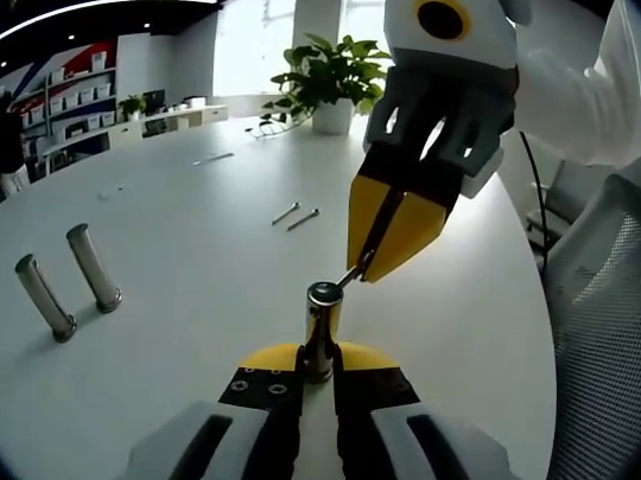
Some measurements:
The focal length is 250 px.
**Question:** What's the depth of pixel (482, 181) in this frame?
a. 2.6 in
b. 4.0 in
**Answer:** b. 4.0 in

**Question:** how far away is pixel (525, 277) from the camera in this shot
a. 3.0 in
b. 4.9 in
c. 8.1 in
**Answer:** c. 8.1 in

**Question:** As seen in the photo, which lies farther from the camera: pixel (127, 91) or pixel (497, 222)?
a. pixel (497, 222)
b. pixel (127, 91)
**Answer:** b. pixel (127, 91)

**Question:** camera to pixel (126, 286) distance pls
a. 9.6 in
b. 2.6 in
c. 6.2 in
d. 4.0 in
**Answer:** c. 6.2 in

